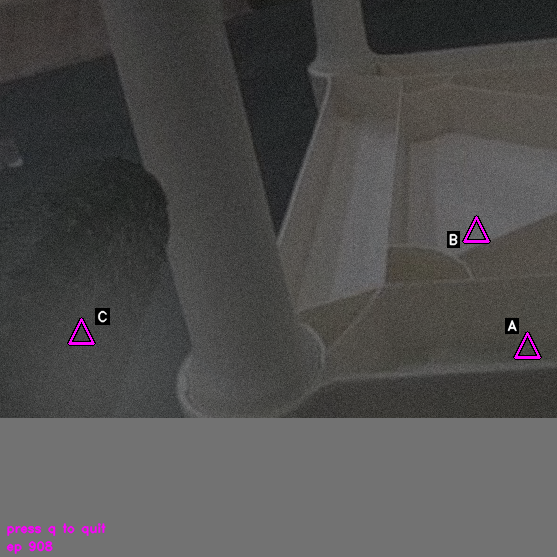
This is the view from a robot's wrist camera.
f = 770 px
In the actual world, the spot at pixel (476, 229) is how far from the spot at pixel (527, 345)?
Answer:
That's roughly 95 millimetres.
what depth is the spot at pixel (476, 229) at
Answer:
Looks like 370 millimetres.
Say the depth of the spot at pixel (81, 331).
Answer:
78 millimetres.
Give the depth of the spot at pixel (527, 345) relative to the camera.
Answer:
Roughly 285 millimetres.
